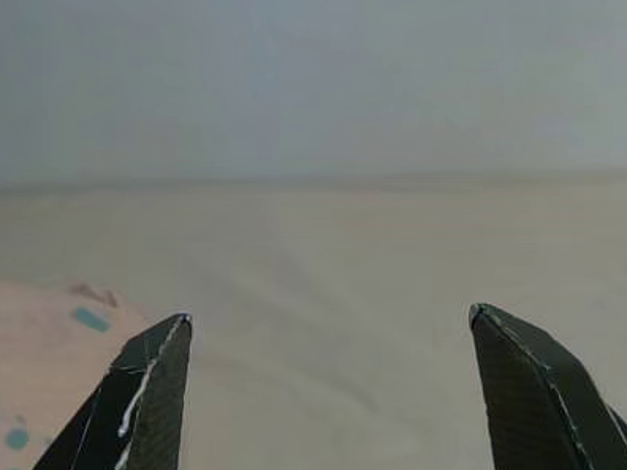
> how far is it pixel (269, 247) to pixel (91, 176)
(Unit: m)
0.276 m
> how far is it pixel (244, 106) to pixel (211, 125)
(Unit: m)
0.051 m
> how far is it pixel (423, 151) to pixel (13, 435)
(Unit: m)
0.653 m
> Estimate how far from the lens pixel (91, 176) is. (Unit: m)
0.855 m
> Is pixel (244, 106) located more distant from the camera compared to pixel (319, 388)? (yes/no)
Yes
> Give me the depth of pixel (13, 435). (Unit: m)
0.402 m
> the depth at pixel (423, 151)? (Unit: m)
0.903 m
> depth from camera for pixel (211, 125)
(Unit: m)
0.847 m
